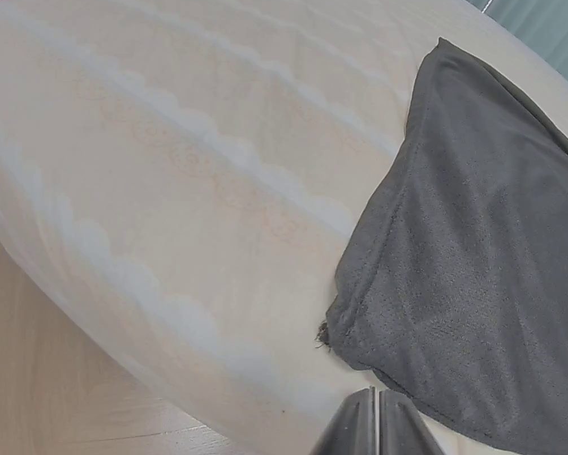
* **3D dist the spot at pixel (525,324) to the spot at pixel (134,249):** 200 millimetres
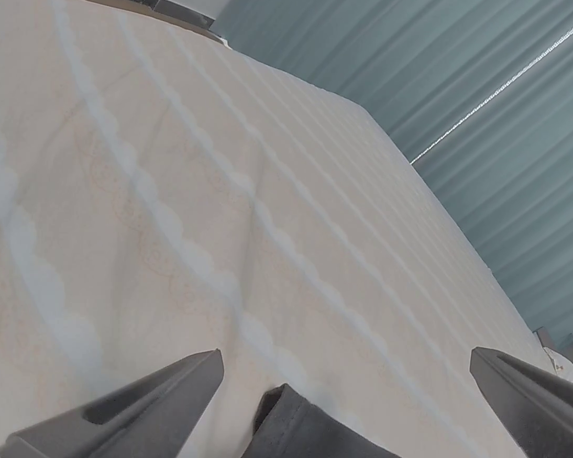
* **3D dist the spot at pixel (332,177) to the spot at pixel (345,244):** 122 millimetres
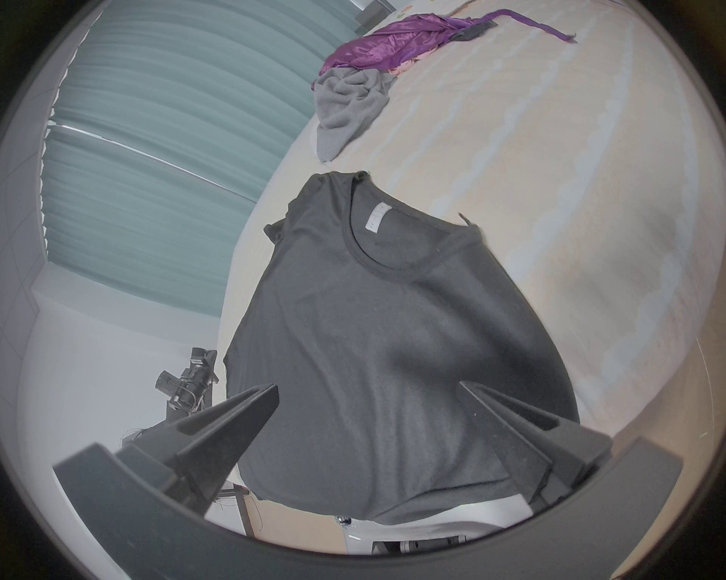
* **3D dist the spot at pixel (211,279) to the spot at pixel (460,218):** 2411 millimetres
